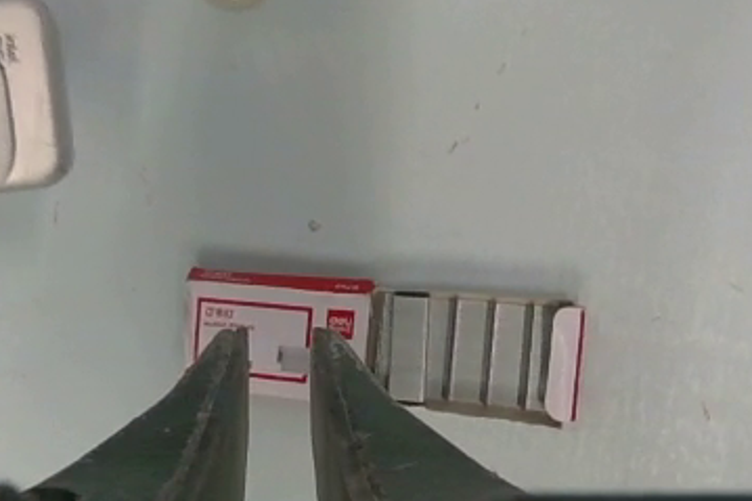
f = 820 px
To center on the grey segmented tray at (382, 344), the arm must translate right.
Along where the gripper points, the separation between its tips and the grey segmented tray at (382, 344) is 73 millimetres.
